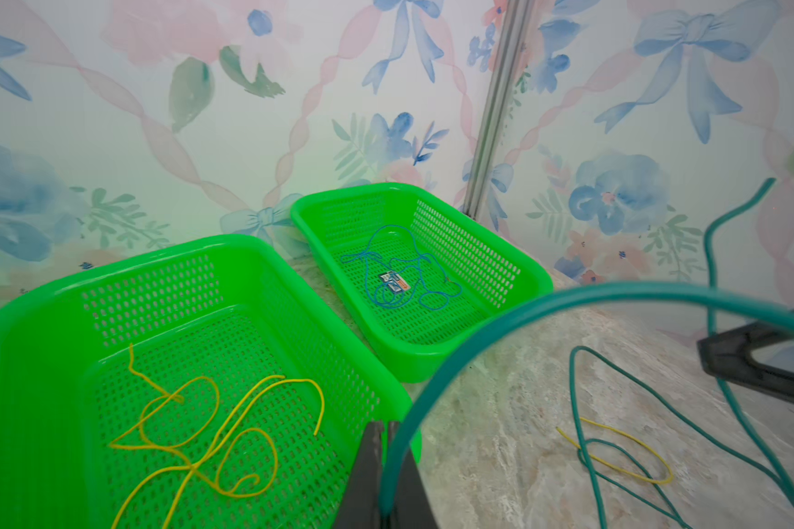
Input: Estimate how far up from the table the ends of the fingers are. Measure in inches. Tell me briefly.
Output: The fingertips are 9 inches off the table.
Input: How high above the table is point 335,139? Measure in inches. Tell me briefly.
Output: Measured up from the table, point 335,139 is at 7 inches.
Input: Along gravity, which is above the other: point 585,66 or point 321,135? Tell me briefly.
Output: Of point 585,66 and point 321,135, point 585,66 is higher.
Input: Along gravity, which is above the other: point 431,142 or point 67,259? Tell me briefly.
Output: Of point 431,142 and point 67,259, point 431,142 is higher.
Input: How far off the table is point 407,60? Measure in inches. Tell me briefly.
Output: Relative to the table, the height of point 407,60 is 11 inches.
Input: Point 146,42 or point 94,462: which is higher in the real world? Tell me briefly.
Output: Of point 146,42 and point 94,462, point 146,42 is higher.
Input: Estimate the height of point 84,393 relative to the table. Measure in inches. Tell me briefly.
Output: Relative to the table, the height of point 84,393 is 0 inches.
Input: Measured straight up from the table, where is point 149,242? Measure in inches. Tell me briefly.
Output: Measured up from the table, point 149,242 is at 3 inches.
